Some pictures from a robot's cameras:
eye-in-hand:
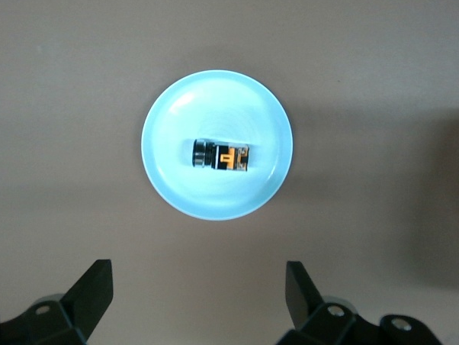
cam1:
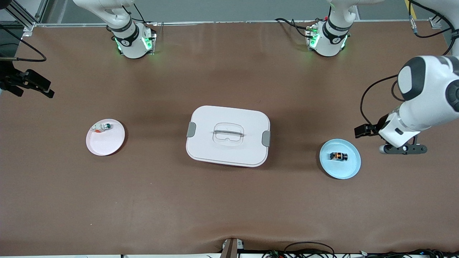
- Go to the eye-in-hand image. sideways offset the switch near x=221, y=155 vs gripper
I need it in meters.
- 0.015 m right
